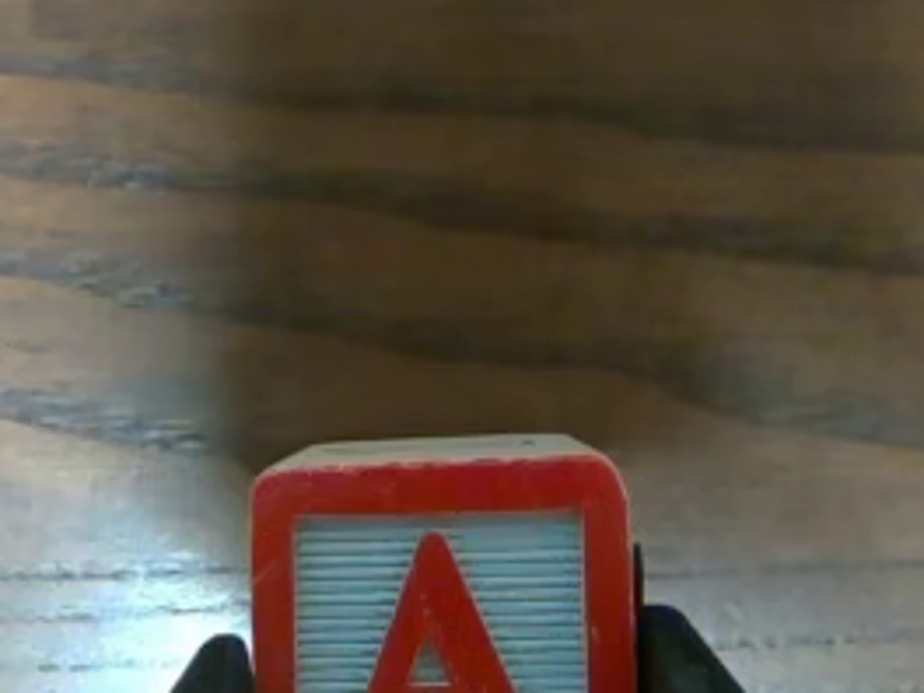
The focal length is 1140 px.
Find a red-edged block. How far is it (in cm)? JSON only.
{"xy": [442, 547], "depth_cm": 8.9}
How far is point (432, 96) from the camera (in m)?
0.115
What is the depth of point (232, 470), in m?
0.120
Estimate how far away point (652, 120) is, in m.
0.114
